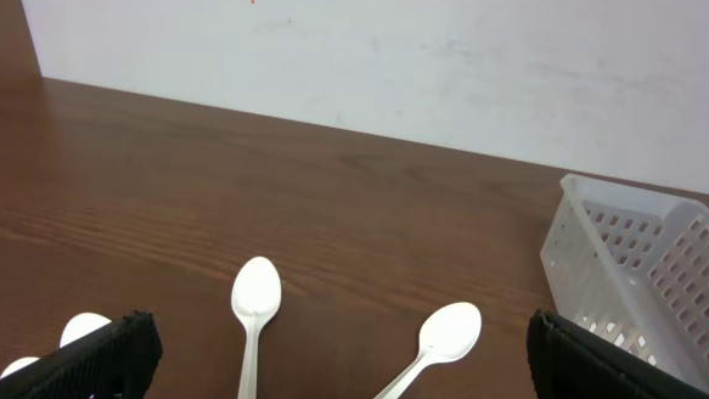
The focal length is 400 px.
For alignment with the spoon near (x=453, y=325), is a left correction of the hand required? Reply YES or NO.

NO

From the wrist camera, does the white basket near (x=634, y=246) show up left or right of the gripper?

right

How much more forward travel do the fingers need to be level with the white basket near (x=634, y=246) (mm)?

252

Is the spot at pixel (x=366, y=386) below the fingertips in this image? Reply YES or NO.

YES

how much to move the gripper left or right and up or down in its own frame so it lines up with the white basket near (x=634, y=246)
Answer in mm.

right by 290 and down by 143

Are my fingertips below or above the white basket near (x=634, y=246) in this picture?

below

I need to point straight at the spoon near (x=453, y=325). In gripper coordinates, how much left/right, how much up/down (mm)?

right by 88 and down by 152

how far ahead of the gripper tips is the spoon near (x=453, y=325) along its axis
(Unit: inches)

6.2

